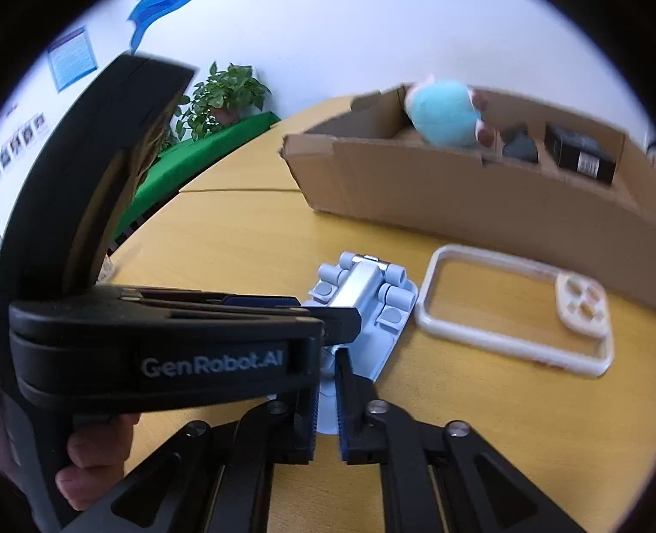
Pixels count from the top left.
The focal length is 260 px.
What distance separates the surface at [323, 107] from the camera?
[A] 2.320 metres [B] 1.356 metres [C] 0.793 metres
[C] 0.793 metres
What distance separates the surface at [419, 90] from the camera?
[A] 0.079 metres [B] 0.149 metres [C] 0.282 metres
[C] 0.282 metres
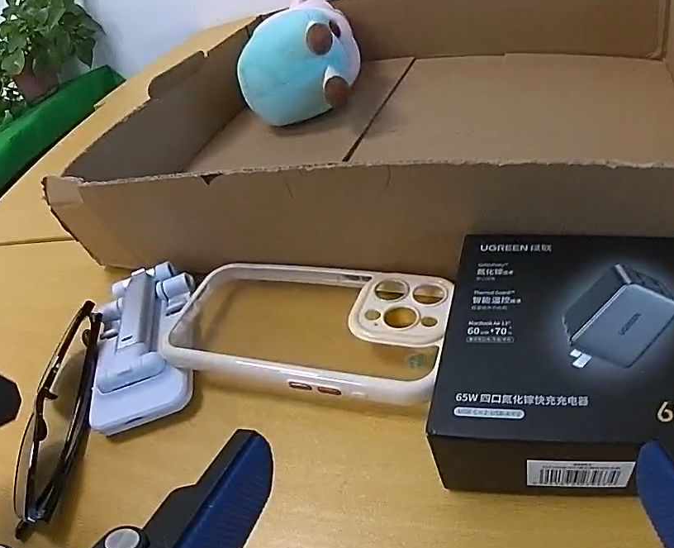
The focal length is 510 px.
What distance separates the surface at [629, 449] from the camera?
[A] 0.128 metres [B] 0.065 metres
[A] 0.128 metres
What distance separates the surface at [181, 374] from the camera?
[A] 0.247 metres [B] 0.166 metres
[A] 0.247 metres
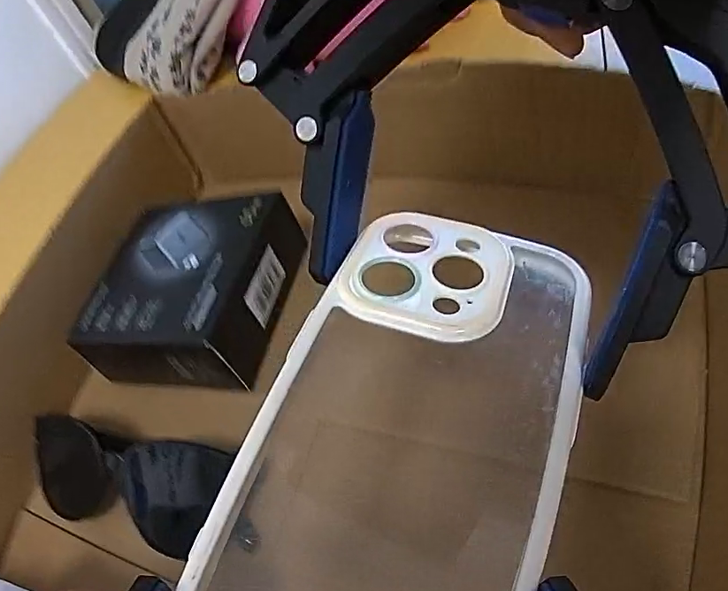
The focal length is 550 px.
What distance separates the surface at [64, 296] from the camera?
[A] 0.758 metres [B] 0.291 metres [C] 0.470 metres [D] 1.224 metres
[B] 0.291 metres
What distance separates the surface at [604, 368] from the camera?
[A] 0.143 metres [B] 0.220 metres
[A] 0.143 metres
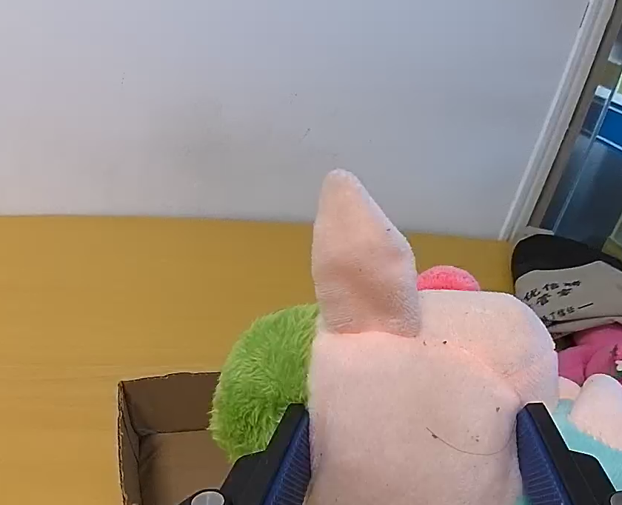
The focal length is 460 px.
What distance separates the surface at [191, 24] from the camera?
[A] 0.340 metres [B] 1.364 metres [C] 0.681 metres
[C] 0.681 metres
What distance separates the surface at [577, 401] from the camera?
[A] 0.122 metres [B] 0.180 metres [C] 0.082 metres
[A] 0.122 metres
